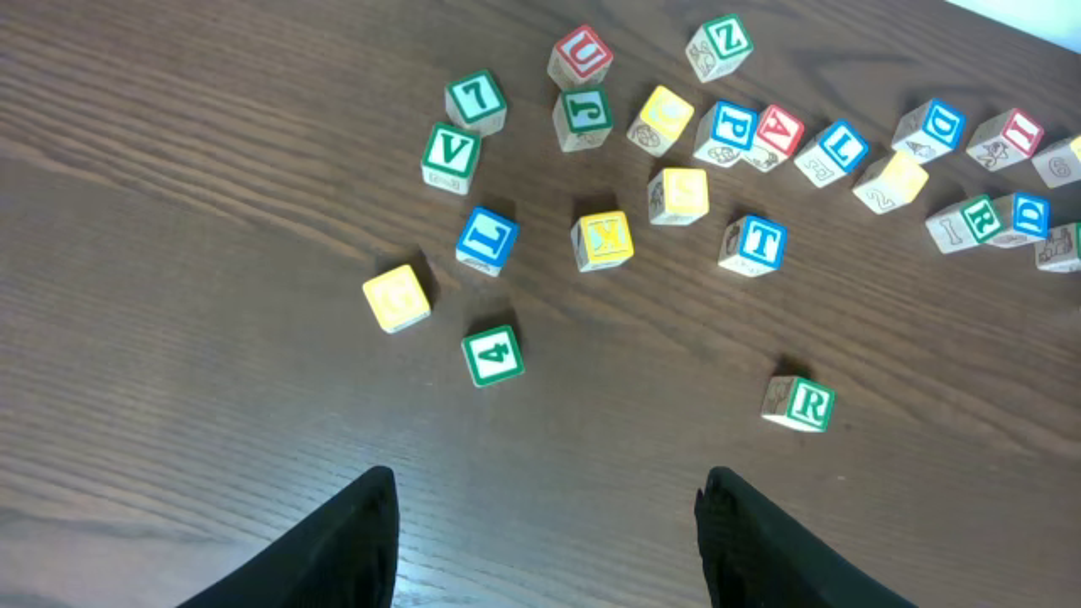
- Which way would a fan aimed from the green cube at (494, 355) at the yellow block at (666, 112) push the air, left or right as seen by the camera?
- right
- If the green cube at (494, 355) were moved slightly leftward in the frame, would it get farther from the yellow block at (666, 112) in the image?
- yes
